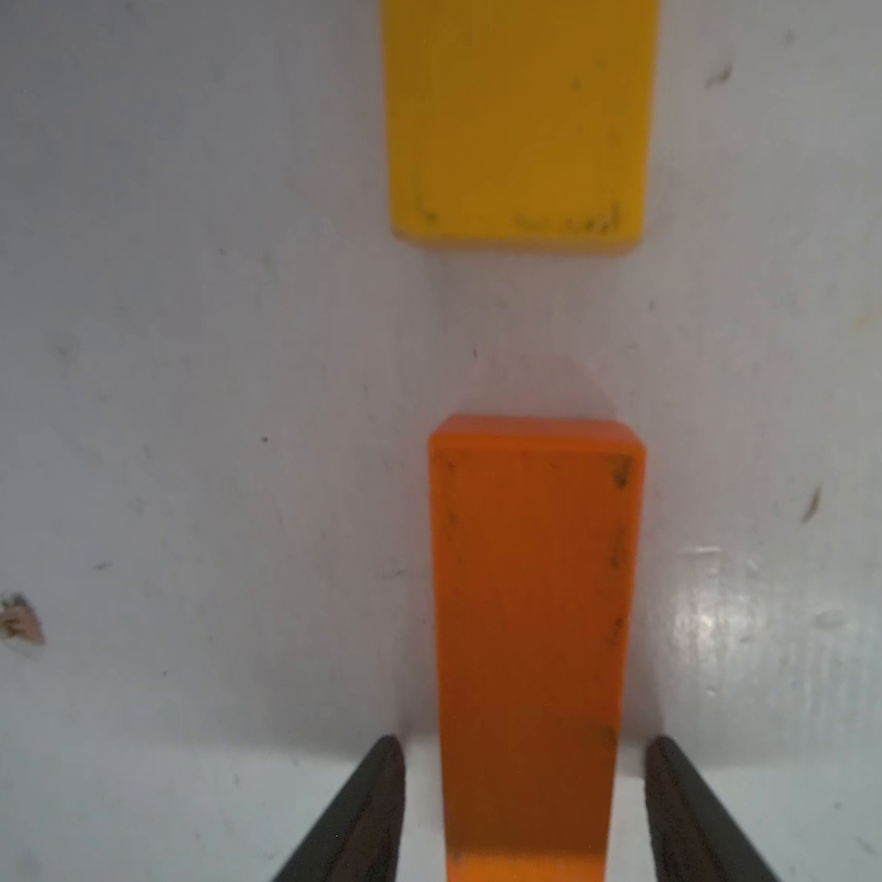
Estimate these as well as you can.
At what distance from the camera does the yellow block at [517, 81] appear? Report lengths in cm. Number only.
5.3
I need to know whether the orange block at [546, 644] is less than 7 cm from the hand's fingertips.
Yes
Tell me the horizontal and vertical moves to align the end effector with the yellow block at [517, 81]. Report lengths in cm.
right by 0.2; up by 9.9
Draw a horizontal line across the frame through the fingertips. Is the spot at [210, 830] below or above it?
Below
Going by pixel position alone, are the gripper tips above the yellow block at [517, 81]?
No
